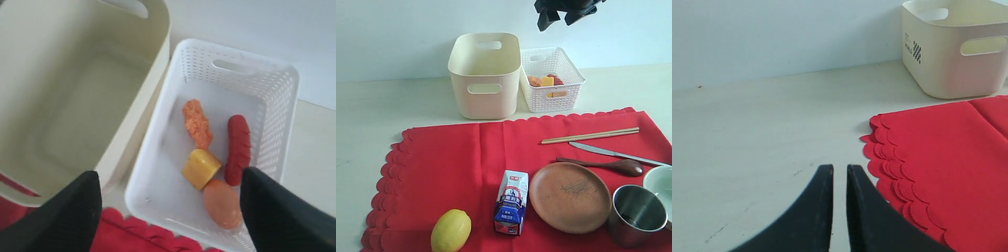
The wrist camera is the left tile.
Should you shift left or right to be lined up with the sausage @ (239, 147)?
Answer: right
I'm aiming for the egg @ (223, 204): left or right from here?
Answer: right
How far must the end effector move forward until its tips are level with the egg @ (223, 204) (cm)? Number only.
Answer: 14.9
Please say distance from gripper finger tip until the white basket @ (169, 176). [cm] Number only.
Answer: 23.3
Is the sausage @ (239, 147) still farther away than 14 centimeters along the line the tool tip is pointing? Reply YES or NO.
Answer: YES
